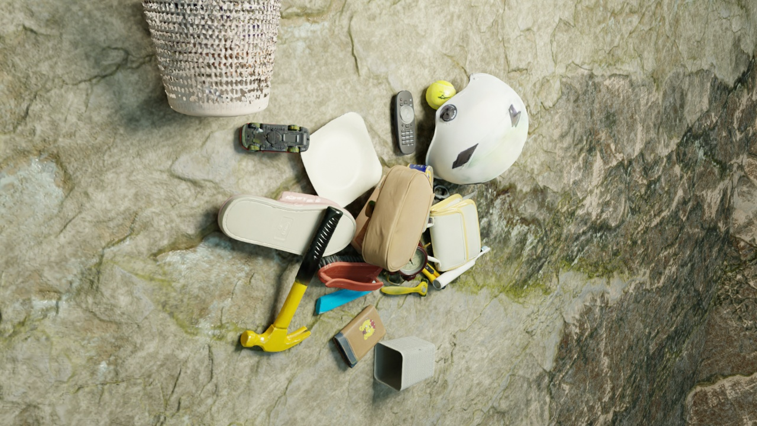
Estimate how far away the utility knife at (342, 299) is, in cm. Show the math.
Opposite edges: (315, 314), (370, 290)
Actual size parallel to the image plane ~ 12.5 cm
Size in pixels = sqrt((370 - 315)**2 + (314 - 290)**2) = 60 px
Focal length ~ 540 px
Distance = focal length * actual size / size in pixels = 540 * 12.5 / 60 = 112.5 cm
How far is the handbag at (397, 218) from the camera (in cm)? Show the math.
Opposite edges: (428, 167), (393, 272)
Actual size parallel to the image plane ~ 22.0 cm
Size in pixels = sqrt((428 - 393)**2 + (272 - 167)**2) = 111 px
Distance = focal length * actual size / size in pixels = 540 * 22.0 / 111 = 107.0 cm
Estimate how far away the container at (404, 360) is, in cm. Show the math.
Opposite edges: (373, 361), (434, 361)
Actual size parallel to the image plane ~ 13.6 cm
Size in pixels = 434 - 373 = 61 px
Distance = focal length * actual size / size in pixels = 540 * 13.6 / 61 = 120.4 cm
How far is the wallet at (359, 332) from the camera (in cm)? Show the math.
Opposite edges: (341, 353), (380, 318)
Actual size parallel to the image plane ~ 11.3 cm
Size in pixels = sqrt((380 - 341)**2 + (353 - 318)**2) = 52 px
Distance = focal length * actual size / size in pixels = 540 * 11.3 / 52 = 117.3 cm
